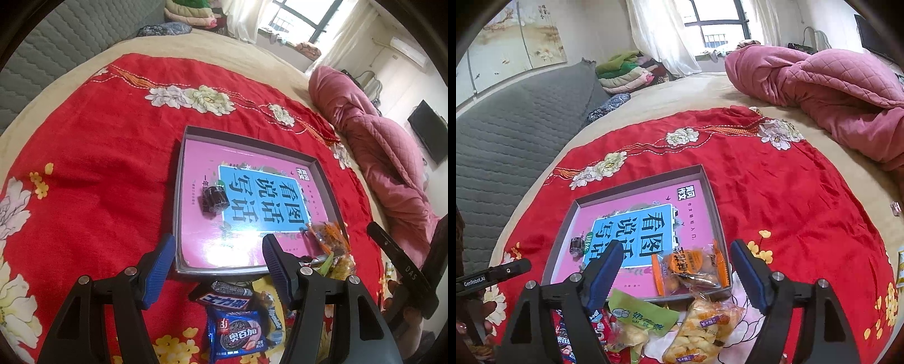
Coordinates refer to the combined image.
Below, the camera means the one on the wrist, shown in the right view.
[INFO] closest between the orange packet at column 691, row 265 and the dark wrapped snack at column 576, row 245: orange packet
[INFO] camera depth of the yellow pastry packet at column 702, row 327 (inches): 5
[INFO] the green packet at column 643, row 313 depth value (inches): 6
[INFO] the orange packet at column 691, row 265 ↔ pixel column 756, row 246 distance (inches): 4
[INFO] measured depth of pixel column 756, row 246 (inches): 8
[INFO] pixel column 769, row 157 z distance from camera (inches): 13
